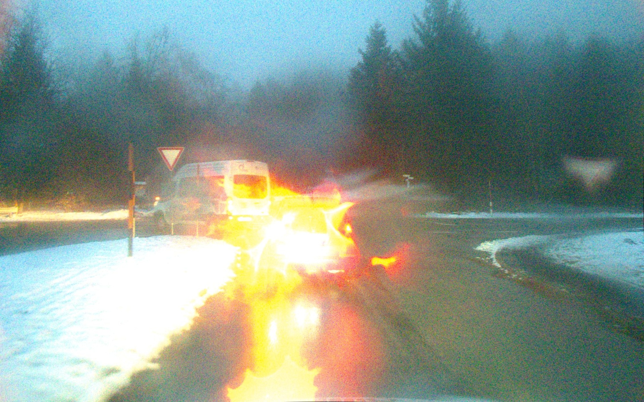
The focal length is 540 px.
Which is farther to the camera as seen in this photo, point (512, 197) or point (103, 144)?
point (512, 197)

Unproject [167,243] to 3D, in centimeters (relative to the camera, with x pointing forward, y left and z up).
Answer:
(1462, 430, -117)

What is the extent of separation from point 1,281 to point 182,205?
45.0 feet

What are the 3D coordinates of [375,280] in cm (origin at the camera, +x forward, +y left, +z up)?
(999, -88, -146)

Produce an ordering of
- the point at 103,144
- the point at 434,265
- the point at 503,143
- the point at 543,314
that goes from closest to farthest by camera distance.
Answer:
the point at 543,314 → the point at 434,265 → the point at 103,144 → the point at 503,143

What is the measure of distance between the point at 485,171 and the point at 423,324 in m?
46.3

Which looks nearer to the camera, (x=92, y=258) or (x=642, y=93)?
(x=642, y=93)

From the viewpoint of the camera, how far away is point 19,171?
1348 inches

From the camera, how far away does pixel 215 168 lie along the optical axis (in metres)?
20.0

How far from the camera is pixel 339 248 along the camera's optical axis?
31.1ft

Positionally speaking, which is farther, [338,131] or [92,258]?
[338,131]

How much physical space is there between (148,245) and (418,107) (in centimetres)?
4005

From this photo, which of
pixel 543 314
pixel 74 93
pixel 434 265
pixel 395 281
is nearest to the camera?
pixel 543 314

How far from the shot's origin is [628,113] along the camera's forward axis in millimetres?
9370

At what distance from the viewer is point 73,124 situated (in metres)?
37.4

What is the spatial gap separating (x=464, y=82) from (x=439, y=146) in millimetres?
6737

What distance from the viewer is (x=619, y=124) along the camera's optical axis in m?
9.37

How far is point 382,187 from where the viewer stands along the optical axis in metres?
54.8

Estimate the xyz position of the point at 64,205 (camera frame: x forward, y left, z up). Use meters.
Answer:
(43.08, 20.92, -0.56)

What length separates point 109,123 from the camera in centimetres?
3822

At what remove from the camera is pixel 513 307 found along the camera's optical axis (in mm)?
7821

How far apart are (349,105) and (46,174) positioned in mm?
30085

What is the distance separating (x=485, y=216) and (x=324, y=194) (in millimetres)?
28720
